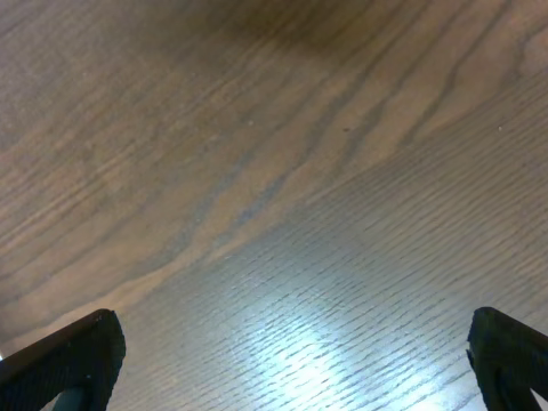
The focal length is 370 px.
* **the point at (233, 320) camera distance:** 245 millimetres
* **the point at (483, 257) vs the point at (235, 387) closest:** The point at (483, 257)
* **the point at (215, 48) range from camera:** 224 millimetres
